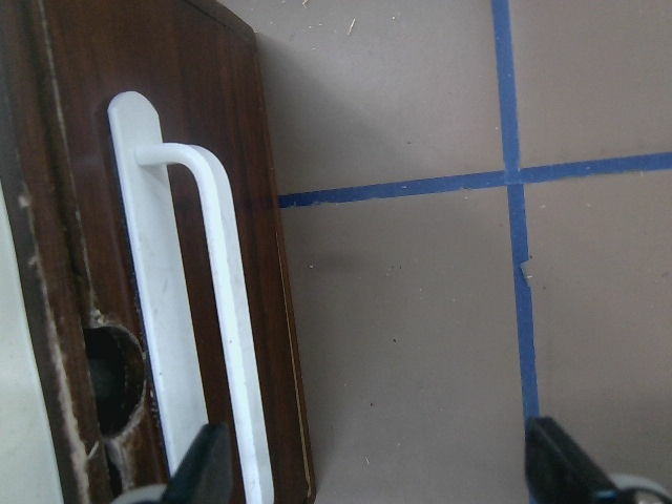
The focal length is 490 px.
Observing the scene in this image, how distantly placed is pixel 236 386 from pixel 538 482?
10.8 cm

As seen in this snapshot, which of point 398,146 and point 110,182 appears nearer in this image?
point 110,182

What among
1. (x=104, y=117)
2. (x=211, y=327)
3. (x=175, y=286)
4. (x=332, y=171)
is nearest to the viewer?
(x=104, y=117)

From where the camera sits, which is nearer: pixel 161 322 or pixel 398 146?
pixel 161 322

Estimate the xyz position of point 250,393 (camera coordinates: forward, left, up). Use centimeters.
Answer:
(18.9, 3.4, -5.4)

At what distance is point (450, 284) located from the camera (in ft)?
1.055

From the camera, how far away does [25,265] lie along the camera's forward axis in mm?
146

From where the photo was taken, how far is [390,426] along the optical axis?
1.136 feet

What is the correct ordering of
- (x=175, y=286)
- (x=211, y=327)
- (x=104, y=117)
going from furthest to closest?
(x=211, y=327), (x=175, y=286), (x=104, y=117)

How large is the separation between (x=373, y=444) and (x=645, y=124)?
0.888 ft

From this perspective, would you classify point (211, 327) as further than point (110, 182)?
Yes

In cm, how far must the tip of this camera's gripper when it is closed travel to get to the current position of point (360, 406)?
19.6

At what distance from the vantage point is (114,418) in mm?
175

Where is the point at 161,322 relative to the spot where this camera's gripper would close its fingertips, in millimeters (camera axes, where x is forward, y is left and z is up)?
(26, 80, 31)

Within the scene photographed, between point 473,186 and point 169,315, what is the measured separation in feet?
0.667

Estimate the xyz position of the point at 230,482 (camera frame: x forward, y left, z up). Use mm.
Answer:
(148, 32, -69)

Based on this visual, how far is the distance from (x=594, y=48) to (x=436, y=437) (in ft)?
0.872

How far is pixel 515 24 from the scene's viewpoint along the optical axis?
0.952 feet

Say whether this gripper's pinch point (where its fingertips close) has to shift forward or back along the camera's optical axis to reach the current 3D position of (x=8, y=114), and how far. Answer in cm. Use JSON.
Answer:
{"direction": "back", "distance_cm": 2.0}

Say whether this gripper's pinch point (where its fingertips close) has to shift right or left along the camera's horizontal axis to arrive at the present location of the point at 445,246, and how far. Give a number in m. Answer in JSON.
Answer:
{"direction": "right", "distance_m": 0.058}

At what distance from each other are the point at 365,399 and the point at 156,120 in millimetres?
238

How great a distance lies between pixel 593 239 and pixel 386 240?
12.7 cm

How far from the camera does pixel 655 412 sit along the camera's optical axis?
0.988 feet

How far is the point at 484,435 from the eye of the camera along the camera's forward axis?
0.330 metres

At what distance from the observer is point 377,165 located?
32.3cm

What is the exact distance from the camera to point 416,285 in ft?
1.074

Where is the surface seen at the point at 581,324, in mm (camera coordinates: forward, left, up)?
(305, -152, -44)
